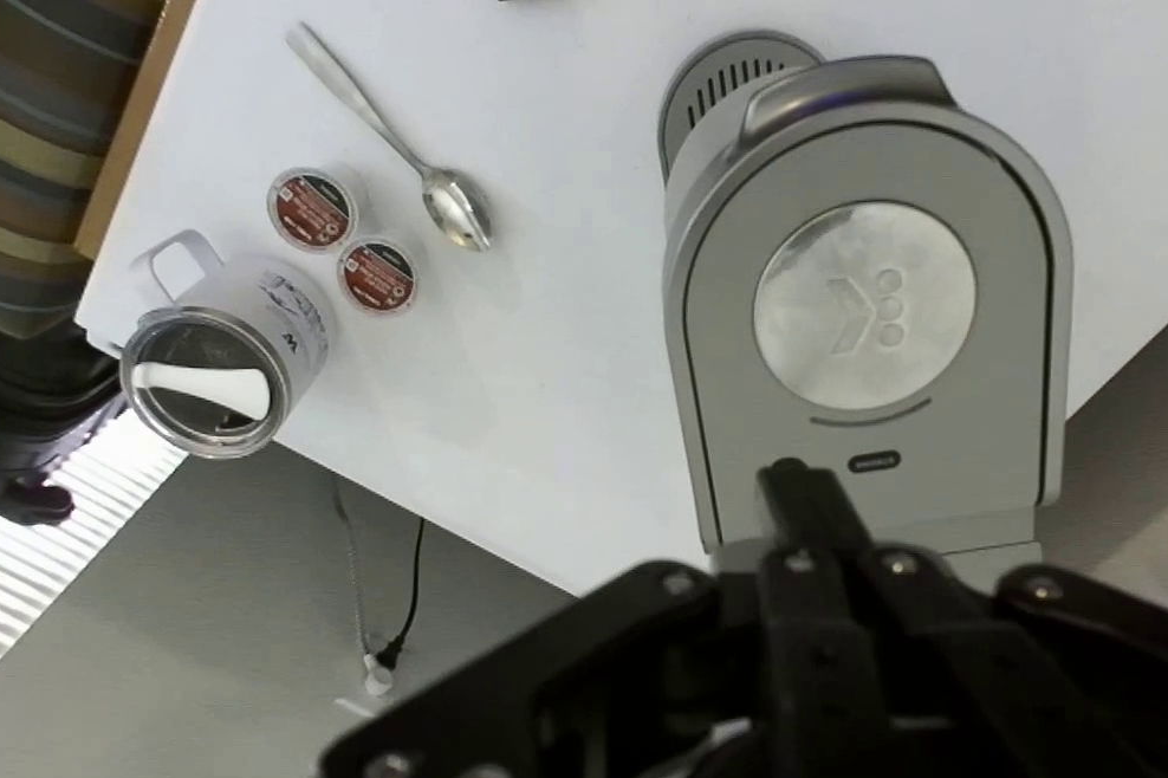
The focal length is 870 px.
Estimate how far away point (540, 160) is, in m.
0.52
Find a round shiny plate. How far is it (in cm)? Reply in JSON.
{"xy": [867, 305], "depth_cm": 24.3}
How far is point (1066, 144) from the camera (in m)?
0.52
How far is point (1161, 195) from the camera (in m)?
0.53
